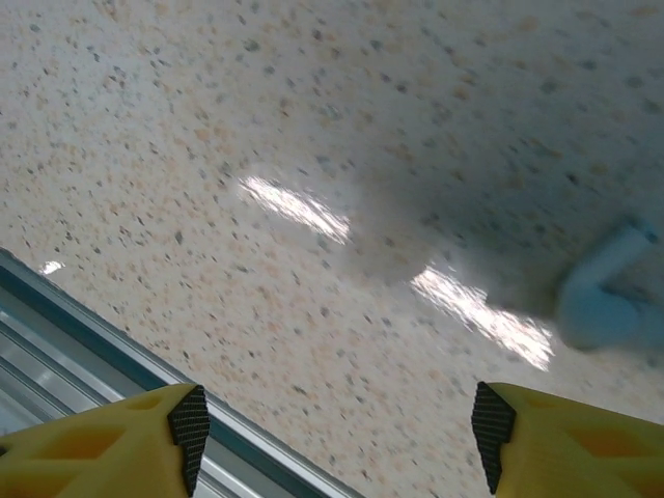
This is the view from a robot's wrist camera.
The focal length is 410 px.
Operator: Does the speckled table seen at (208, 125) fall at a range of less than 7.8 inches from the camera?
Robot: Yep.
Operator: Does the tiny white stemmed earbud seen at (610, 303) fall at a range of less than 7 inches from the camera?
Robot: Yep.
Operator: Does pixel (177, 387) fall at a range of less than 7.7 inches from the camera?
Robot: Yep.
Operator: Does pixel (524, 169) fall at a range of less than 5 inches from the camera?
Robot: Yep.
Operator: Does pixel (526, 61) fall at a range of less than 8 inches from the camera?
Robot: Yep.
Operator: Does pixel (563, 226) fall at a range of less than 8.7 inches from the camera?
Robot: Yep.
